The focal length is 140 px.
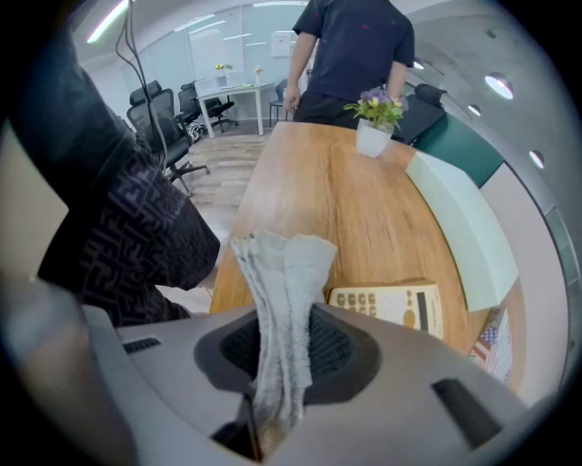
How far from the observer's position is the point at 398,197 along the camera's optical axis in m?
0.214

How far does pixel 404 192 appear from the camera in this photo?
0.223 meters

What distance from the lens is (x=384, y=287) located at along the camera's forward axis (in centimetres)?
12.9

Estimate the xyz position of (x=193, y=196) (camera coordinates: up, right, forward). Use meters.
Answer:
(0.334, -0.910, 1.085)

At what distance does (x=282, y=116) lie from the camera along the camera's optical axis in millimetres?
2003

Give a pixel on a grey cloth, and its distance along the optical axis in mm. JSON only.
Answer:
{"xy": [280, 272], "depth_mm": 106}

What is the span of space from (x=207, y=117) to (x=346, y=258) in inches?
100.43

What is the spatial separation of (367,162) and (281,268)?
0.980 ft

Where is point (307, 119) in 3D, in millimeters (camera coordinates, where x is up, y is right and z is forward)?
(529, 74, 537)

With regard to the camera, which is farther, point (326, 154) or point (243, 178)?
point (243, 178)

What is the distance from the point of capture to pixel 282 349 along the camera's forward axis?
78 mm

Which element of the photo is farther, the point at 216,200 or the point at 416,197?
the point at 216,200

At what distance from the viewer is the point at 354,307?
0.120m

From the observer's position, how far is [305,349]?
0.080 metres

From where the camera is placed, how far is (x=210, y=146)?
62.07 inches

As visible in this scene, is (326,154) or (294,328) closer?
(294,328)

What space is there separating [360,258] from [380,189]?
149 millimetres

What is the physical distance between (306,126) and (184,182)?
1278mm
